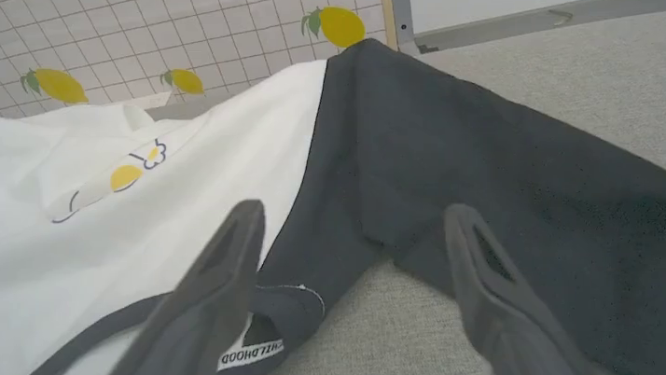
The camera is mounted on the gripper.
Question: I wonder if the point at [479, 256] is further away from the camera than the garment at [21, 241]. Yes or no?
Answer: No.

